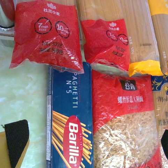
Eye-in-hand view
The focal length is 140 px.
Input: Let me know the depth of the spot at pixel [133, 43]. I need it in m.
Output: around 0.235 meters
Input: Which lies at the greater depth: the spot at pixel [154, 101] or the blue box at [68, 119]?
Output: the spot at pixel [154, 101]
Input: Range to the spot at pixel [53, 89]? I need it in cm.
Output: around 22.4 centimeters
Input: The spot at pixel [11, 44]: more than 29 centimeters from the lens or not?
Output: no
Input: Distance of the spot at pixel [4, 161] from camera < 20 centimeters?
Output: yes
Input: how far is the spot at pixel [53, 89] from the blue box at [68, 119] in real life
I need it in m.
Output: around 0.053 meters
